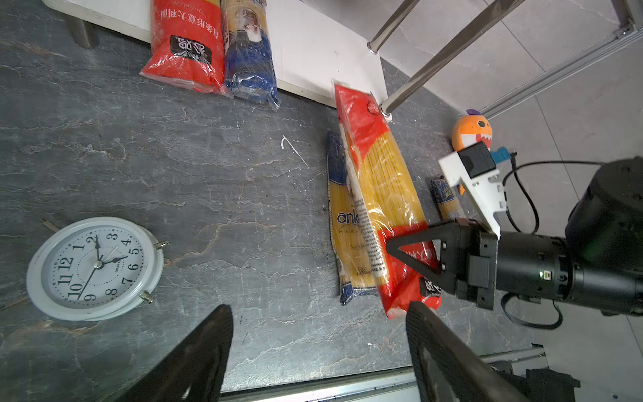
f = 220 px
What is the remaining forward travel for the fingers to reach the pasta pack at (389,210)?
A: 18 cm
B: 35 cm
A

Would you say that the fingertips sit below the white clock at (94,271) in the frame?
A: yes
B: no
A

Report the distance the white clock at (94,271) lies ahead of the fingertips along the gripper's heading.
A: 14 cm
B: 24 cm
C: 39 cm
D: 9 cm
D

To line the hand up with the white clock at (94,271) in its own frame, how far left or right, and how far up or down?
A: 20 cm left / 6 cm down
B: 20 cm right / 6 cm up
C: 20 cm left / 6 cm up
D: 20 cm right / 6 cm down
A

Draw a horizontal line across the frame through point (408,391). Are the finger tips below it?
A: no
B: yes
A

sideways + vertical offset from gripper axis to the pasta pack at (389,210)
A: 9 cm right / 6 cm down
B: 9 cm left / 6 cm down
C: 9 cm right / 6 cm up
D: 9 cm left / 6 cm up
A

